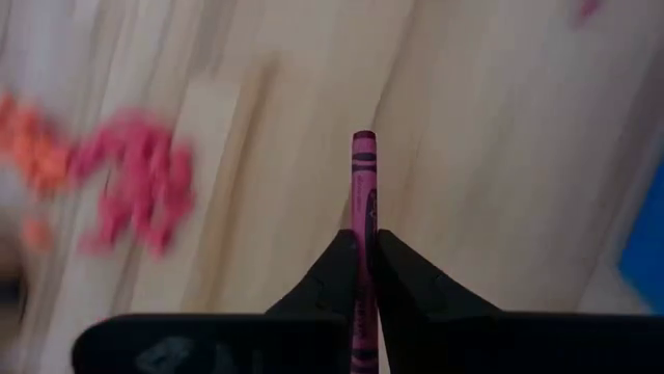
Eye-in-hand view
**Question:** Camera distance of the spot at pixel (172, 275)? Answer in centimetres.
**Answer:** about 24.5cm

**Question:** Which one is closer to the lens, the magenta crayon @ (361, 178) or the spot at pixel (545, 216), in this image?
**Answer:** the magenta crayon @ (361, 178)

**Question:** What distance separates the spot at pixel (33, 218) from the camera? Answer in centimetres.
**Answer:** about 27.7cm

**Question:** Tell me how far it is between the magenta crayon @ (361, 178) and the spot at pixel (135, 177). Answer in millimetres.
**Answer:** about 199mm

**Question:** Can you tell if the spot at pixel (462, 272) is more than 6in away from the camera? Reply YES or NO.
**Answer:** YES

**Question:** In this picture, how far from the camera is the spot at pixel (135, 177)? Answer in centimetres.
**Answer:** about 23.7cm

